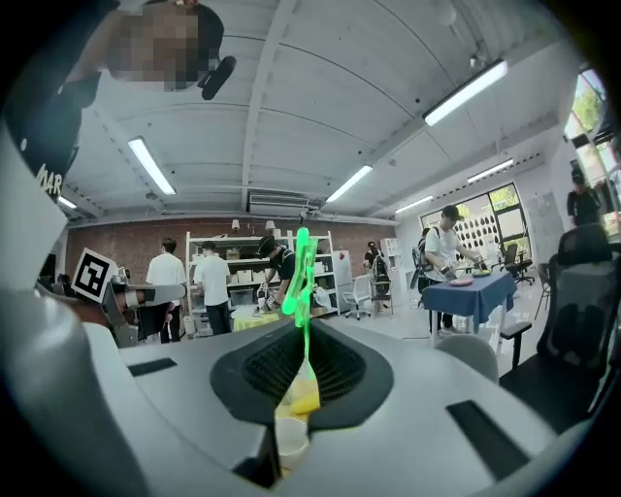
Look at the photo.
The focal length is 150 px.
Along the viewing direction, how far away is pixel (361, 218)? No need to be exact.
453 centimetres.
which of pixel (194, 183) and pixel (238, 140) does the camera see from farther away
Pixel (194, 183).
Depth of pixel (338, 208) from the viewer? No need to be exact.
431 centimetres.
